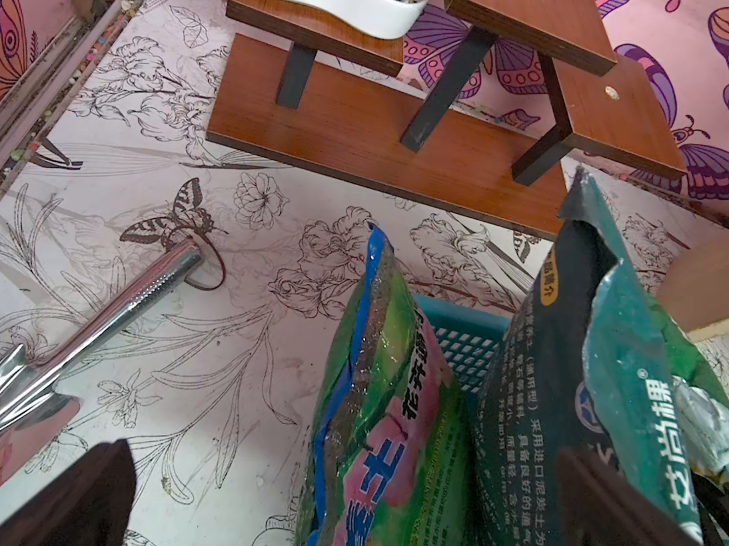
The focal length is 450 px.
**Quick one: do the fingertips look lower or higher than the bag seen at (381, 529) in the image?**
Higher.

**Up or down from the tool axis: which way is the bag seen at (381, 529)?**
Down.

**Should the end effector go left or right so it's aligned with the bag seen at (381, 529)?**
Right.

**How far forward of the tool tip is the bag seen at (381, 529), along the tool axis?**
About 68 mm.

